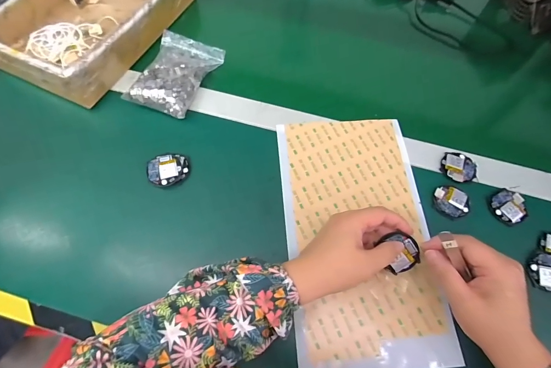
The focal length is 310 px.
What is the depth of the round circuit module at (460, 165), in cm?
40.3
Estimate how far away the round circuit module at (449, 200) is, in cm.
38.4
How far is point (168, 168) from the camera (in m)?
0.383
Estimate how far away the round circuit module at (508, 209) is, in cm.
38.3
